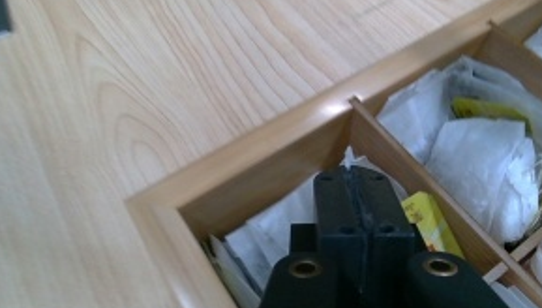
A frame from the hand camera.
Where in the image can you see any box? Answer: (263, 201)
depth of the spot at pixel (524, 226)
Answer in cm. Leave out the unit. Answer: 11.9
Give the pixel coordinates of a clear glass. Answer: clear glass not found
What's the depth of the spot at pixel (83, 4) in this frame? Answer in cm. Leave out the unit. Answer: 29.6
